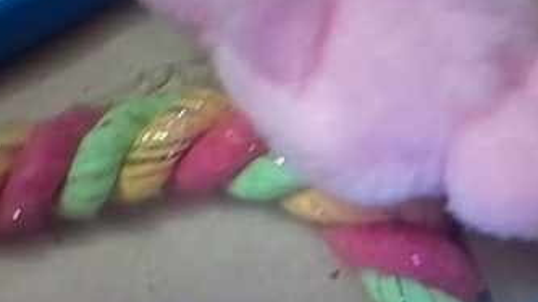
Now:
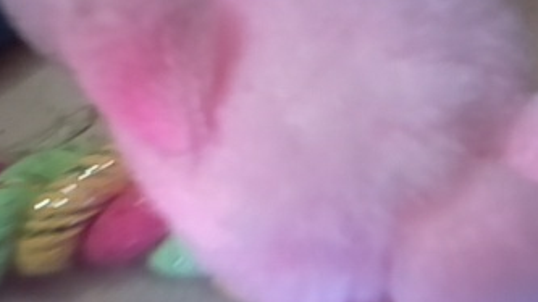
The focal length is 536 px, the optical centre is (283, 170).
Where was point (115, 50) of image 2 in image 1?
[257, 1]
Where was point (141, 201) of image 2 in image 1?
[230, 133]
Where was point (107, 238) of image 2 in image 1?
[200, 164]
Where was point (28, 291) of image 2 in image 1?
[118, 220]
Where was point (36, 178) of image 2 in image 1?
[137, 118]
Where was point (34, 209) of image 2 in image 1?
[141, 141]
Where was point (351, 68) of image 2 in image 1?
[420, 16]
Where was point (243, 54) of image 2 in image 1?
[343, 5]
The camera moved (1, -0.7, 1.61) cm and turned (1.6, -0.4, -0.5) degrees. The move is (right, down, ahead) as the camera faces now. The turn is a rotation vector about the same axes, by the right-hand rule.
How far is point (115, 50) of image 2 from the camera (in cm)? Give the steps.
Match in image 1: (257, 1)
Lens distortion: small
Without the rotation = (257, 1) rotated by (-1.6, 0.4, 0.5) degrees = (262, 17)
Parallax in x = 262 - 115 = 147 px
Pixels from centre = 262 - 283 = -21 px
Depth = (focal length * move right - pixels from centre * move ahead) / parallax = (536 * 1 - (-21) * 1.61) / 147 = (536 - (-33.81)) / 147 = 569.81 / 147 = 3.9 cm
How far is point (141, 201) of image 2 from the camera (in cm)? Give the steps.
Match in image 1: (230, 133)
Lens distortion: small
Without the rotation = (230, 133) rotated by (-1.6, 0.4, 0.5) degrees = (234, 148)
Parallax in x = 234 - 141 = 93 px
Pixels from centre = 234 - 283 = -49 px
Depth = (focal length * move right - pixels from centre * move ahead) / parallax = (536 * 1 - (-49) * 1.61) / 93 = (536 - (-78.89)) / 93 = 614.89 / 93 = 6.6 cm
